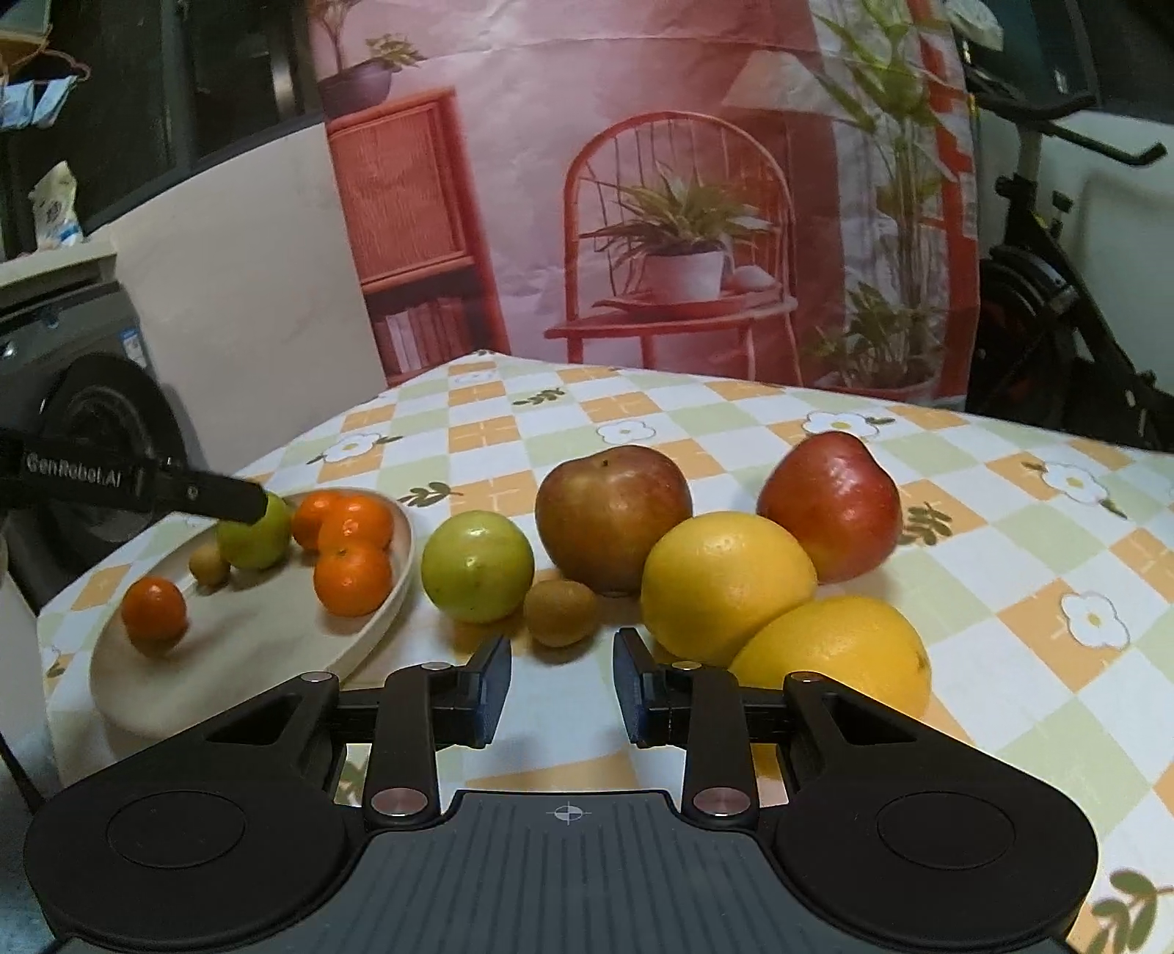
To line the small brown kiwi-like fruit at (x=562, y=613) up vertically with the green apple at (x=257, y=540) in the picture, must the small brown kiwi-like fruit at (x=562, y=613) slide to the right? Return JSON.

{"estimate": "no"}

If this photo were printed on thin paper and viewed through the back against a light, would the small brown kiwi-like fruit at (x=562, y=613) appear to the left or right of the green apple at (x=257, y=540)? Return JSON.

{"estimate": "left"}

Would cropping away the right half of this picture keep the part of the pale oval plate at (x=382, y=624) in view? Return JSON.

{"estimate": "yes"}

